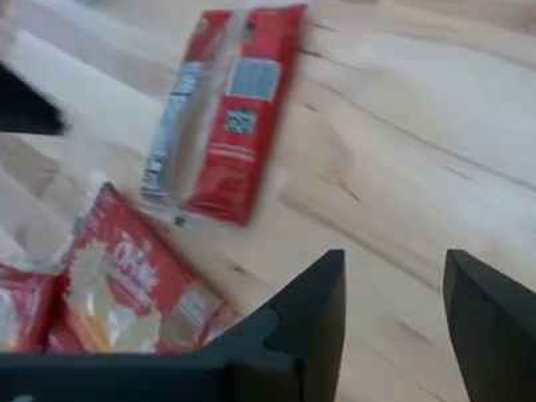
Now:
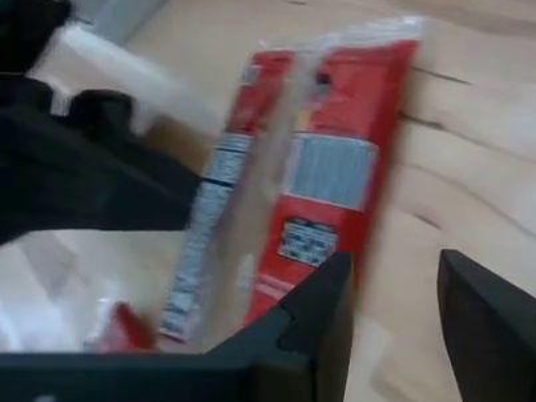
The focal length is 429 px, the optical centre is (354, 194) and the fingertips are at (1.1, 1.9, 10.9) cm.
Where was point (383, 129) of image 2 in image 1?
[285, 56]
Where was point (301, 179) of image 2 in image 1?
[236, 85]
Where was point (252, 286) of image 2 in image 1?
[205, 151]
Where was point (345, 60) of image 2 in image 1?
[263, 15]
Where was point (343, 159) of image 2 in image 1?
[262, 72]
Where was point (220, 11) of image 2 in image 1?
out of view
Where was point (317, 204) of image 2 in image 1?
[246, 99]
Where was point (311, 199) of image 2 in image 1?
[243, 96]
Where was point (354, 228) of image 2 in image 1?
[268, 110]
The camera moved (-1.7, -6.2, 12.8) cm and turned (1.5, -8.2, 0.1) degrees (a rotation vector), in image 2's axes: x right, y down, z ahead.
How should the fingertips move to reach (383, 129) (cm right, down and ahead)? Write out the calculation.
In image 1: (285, 56)
Lens distortion: small
With the camera's turn undone = (285, 56) rotated by (-1.5, 8.2, -0.1) degrees = (347, 70)
Shift in y = 70 - 129 = -59 px
Pixels from centre = 70 - 194 = -124 px
Depth = (focal length * move down - pixels from centre * move ahead) / shift = (429 * (-6.2) - (-124) * 12.8) / (-59) = (-2659.8 - (-1587.2)) / (-59) = -1072.6 / (-59) = 18.2 cm
Right of the camera = (x - centre x) * depth / focal length = (383 - 354) * 18.2 / 429 = 1.2 cm
Down from the camera = (y - centre y) * depth / focal length = (129 - 194) * 18.2 / 429 = -2.8 cm
Offset = (right, down, depth) - fingertips = (1.2, -2.8, 18.2) - (1.1, 1.9, 10.9) = (0.1, -4.7, 7.3) cm
Between the fingers? no
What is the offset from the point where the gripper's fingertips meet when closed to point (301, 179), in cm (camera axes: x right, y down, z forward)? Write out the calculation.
In image 1: (236, 85)
Lens distortion: small
With the camera's turn undone = (236, 85) rotated by (-1.5, 8.2, -0.1) degrees = (300, 100)
Shift in y = 100 - 179 = -79 px
Pixels from centre = 100 - 194 = -94 px
Depth = (focal length * move down - pixels from centre * move ahead) / shift = (429 * (-6.2) - (-94) * 12.8) / (-79) = (-2659.8 - (-1203.2)) / (-79) = -1456.6 / (-79) = 18.4 cm
Right of the camera = (x - centre x) * depth / focal length = (301 - 354) * 18.4 / 429 = -2.3 cm
Down from the camera = (y - centre y) * depth / focal length = (179 - 194) * 18.4 / 429 = -0.6 cm
Offset = (right, down, depth) - fingertips = (-2.3, -0.6, 18.4) - (1.1, 1.9, 10.9) = (-3.4, -2.5, 7.5) cm
Between the fingers? no
